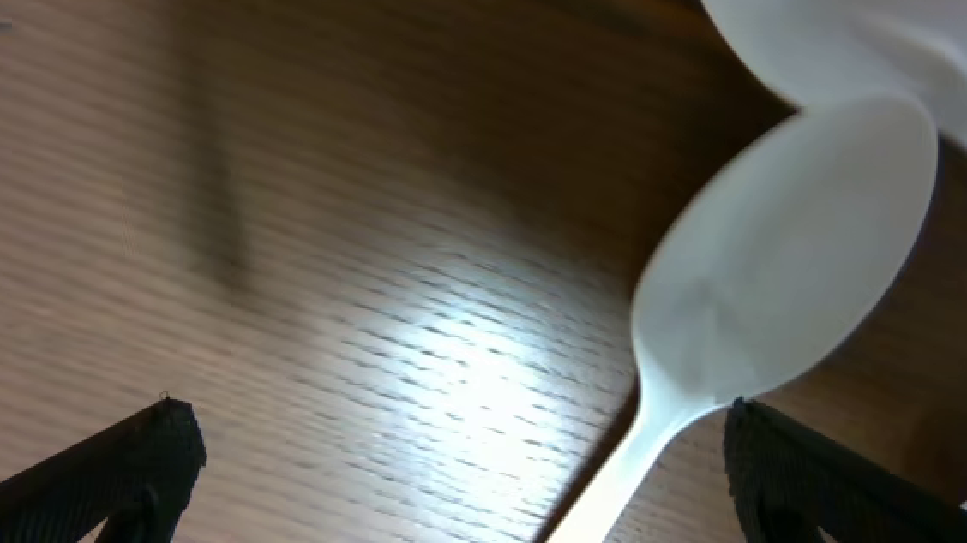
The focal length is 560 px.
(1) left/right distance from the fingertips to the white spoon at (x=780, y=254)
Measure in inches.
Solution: right by 2.4
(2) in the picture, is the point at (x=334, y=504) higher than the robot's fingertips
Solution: no
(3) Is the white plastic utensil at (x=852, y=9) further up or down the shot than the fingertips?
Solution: up
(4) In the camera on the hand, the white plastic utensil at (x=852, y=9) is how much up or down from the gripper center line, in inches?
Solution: up by 2.6
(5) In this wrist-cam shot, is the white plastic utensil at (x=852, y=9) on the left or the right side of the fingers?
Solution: right
